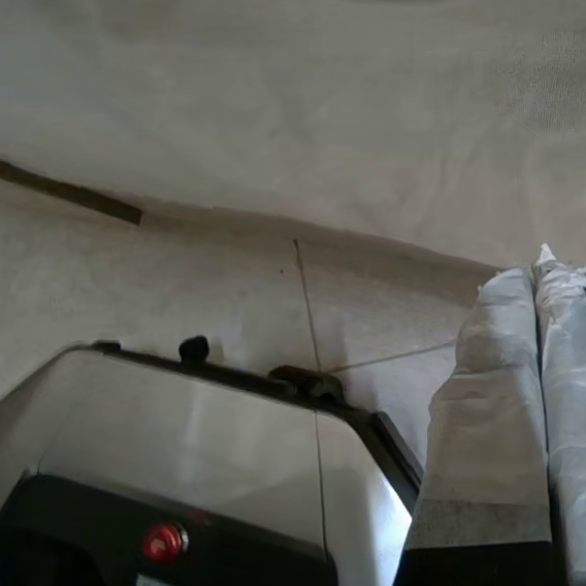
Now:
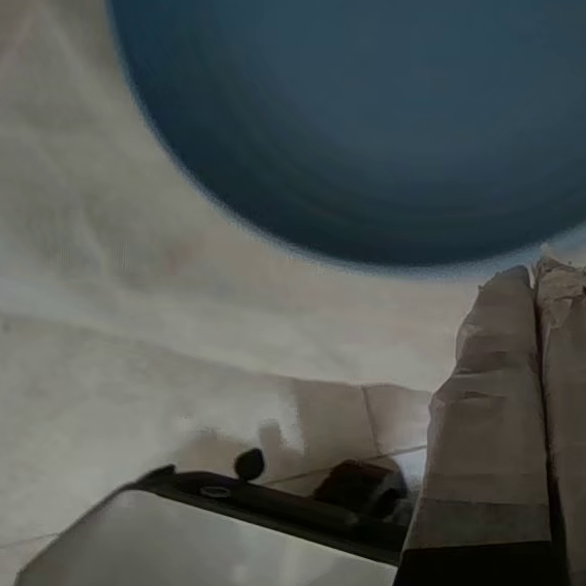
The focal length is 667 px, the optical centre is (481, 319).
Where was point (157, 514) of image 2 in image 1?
[102, 374]
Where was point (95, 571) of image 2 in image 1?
[35, 431]
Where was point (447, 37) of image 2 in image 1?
out of view
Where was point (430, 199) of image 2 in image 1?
out of view
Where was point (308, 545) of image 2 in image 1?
[252, 400]
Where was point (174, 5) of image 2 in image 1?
out of view
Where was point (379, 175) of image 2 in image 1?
out of view
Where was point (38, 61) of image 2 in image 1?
out of view
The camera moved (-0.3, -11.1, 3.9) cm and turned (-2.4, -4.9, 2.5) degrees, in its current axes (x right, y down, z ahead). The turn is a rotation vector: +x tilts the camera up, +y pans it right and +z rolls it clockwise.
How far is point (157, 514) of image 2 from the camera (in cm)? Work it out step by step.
Match in image 1: (102, 374)
Lens distortion: small
Without the rotation = (102, 374) rotated by (2.4, 4.9, -2.5) degrees = (177, 359)
Disparity in y = 359 - 514 = -155 px
Pixels from centre = 359 - 319 = 40 px
Depth = (focal length * move down - pixels from centre * move ahead) / disparity = (667 * (-11.1) - 40 * 3.9) / (-155) = (-7403.7 - 156) / (-155) = -7559.7 / (-155) = 48.8 cm
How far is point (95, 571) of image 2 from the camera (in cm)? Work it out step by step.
Match in image 1: (35, 431)
Lens distortion: too large to triangulate
Estimated depth: about 49.1 cm
